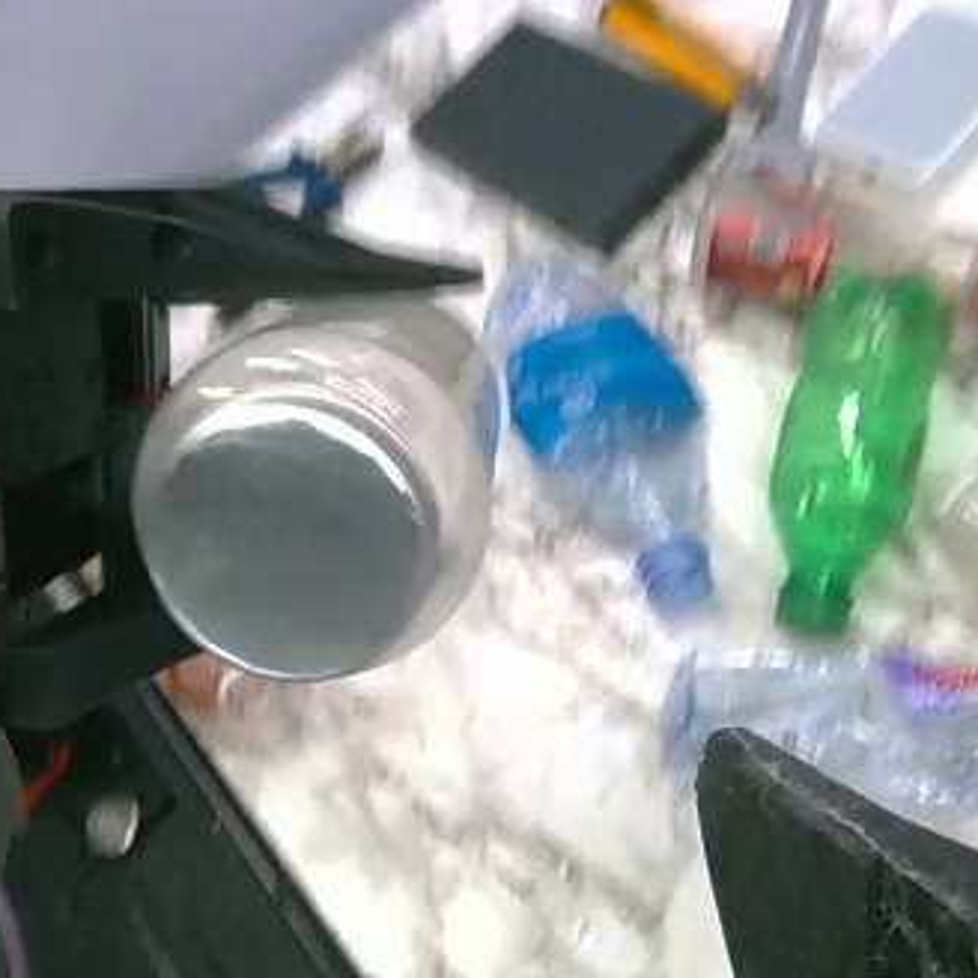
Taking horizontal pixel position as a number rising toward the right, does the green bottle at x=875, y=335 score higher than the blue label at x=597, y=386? Yes
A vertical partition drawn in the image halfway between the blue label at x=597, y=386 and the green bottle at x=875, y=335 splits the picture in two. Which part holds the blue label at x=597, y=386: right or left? Left
